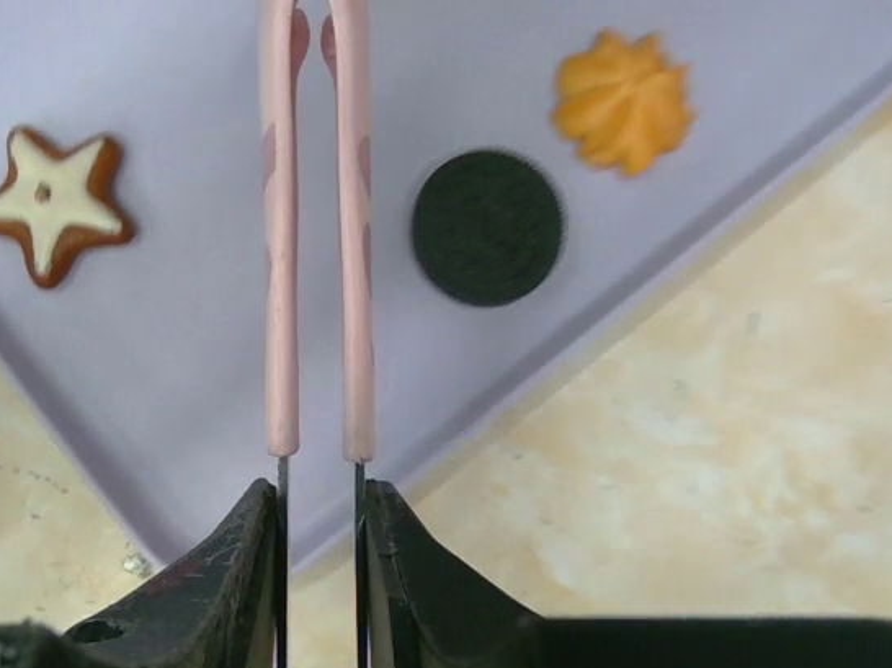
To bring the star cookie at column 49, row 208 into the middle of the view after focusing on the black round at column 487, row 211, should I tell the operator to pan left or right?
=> left
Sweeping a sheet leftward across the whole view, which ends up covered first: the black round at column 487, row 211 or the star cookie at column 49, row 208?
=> the black round
